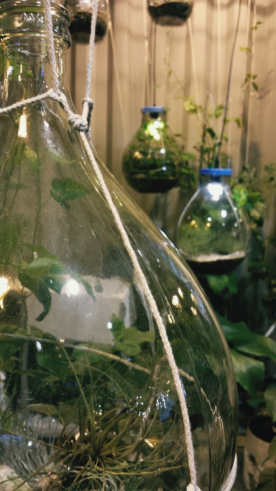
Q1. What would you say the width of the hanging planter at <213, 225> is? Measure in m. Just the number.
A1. 0.18

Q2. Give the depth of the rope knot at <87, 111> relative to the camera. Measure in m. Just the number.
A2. 0.86

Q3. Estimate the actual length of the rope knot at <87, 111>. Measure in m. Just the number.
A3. 0.05

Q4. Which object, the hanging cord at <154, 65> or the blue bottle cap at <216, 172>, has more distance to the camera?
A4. hanging cord

